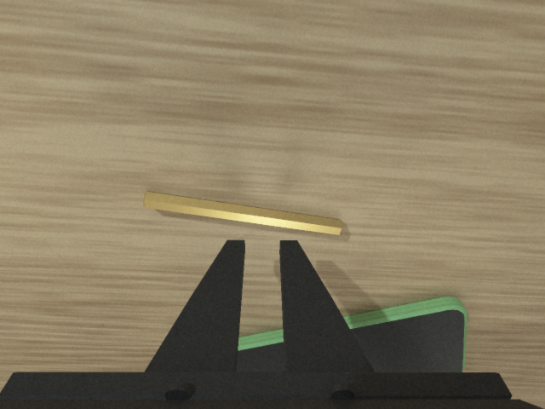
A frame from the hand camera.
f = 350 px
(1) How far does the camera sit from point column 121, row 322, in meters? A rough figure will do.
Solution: Approximately 0.18m.
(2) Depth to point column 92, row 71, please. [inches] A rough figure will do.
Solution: Approximately 4in.
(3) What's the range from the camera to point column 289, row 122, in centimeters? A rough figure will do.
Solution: Approximately 12cm.
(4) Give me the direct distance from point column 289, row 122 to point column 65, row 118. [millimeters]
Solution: Approximately 77mm.
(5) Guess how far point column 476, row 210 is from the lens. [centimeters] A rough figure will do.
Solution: Approximately 15cm.
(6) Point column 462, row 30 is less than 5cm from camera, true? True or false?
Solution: False.
